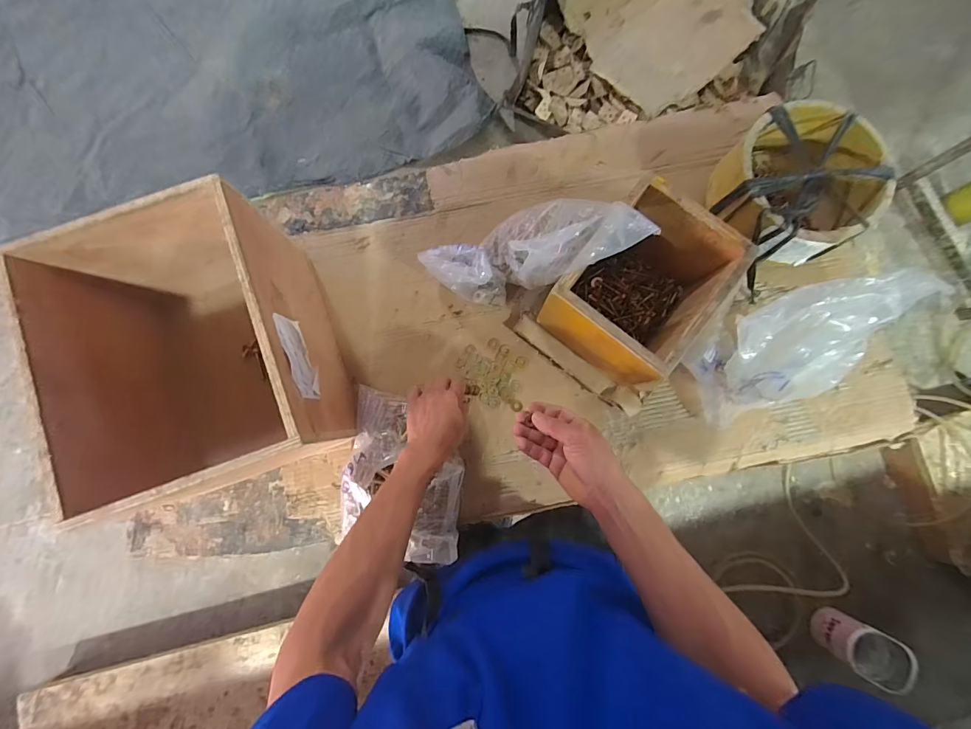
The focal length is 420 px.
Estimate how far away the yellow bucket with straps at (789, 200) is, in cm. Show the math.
Endpoints: (725, 222), (876, 131)
Actual span ≈ 27.0 cm
Span in the image = √((876 − 725)² + (222 − 131)²) = 176 px
Distance from the camera = focal length × actual span ÷ span in the image = 420 × 27.0 ÷ 176 = 64.4 cm
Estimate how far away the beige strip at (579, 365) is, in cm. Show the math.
Endpoints: (515, 320), (640, 409)
Actual span ≈ 24.7 cm
Span in the image = √((640 − 515)² + (409 − 320)²) = 153 px
Distance from the camera = focal length × actual span ÷ span in the image = 420 × 24.7 ÷ 153 = 67.8 cm
